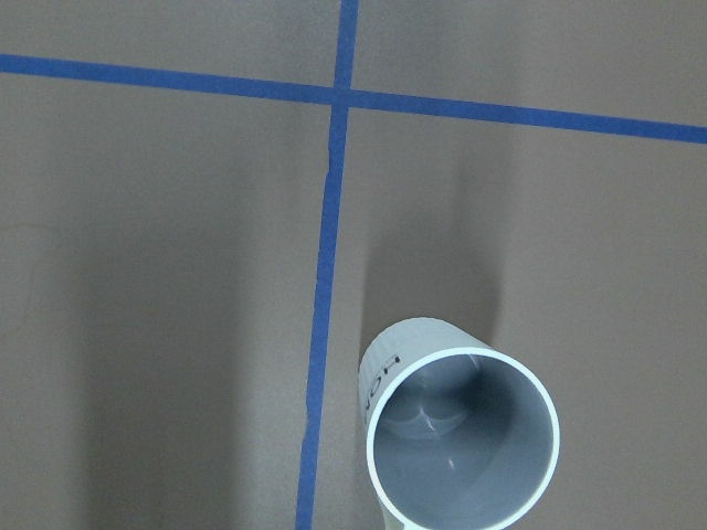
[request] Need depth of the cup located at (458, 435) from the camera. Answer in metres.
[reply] 0.290 metres
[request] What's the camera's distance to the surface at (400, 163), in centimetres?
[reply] 29.9 centimetres
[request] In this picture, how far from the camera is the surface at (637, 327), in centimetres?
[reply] 31.4 centimetres
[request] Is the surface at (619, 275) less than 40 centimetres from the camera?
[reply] yes
